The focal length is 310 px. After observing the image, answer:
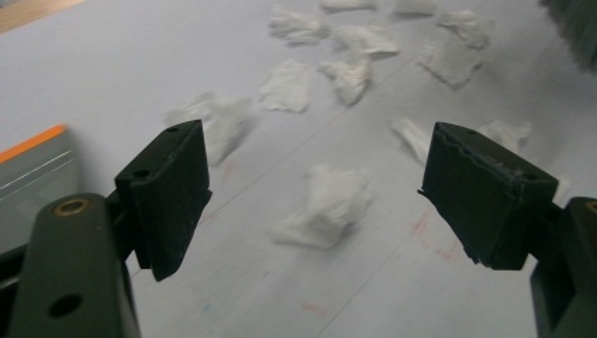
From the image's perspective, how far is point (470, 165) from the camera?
85 mm

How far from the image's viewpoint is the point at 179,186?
0.085 m

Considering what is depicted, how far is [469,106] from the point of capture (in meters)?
0.234

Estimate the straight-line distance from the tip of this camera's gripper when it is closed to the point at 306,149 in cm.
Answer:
10.8

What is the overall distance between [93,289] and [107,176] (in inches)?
7.20

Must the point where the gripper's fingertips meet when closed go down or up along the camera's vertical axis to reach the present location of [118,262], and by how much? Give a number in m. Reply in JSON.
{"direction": "down", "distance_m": 0.023}

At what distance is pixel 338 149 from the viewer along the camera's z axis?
0.705 ft

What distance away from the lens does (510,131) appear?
218mm

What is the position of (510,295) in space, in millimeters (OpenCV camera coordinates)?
(114, 67, 163)

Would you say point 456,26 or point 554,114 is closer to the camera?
point 554,114

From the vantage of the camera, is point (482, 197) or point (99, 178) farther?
point (99, 178)

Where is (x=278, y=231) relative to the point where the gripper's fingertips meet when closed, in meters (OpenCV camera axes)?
(-0.017, 0.042, 0.076)

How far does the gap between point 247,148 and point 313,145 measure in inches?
1.85

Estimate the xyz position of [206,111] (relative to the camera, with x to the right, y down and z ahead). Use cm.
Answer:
(-6.7, -4.2, 22.2)

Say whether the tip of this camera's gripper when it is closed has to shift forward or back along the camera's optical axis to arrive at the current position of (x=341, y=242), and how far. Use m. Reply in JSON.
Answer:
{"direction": "forward", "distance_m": 0.072}

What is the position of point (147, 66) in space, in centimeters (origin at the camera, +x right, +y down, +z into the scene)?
(-13.2, -8.9, 26.5)

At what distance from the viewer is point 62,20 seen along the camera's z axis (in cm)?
30.2

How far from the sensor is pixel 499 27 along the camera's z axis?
286mm

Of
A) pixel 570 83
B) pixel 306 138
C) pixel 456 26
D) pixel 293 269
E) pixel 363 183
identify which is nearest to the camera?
pixel 293 269

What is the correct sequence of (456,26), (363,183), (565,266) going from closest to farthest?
(565,266), (363,183), (456,26)

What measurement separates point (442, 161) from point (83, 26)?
353mm

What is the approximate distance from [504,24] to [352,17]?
0.144 meters

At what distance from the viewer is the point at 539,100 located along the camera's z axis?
236 millimetres

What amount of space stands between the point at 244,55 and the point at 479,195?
0.777ft

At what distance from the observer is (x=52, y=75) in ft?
0.855

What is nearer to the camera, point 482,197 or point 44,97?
point 482,197

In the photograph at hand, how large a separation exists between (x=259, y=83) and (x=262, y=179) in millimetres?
90
